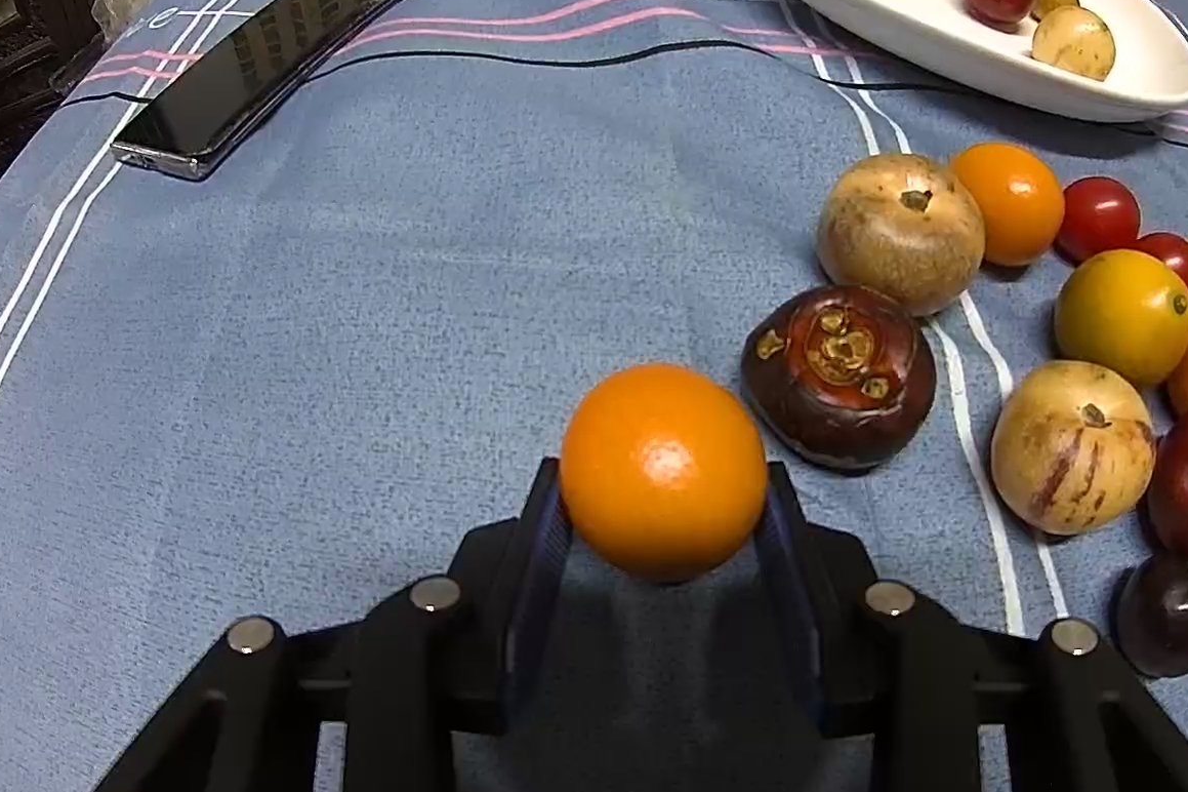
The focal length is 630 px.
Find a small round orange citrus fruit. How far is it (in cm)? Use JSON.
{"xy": [663, 470], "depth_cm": 9.6}
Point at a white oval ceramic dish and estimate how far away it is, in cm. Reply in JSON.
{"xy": [866, 16], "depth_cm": 20.1}
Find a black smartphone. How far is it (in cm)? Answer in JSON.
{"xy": [267, 68], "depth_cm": 20.9}
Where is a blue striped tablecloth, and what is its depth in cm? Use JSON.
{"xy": [354, 334], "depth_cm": 14.5}
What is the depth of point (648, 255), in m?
0.163
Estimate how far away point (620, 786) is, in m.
0.090
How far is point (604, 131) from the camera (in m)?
0.191
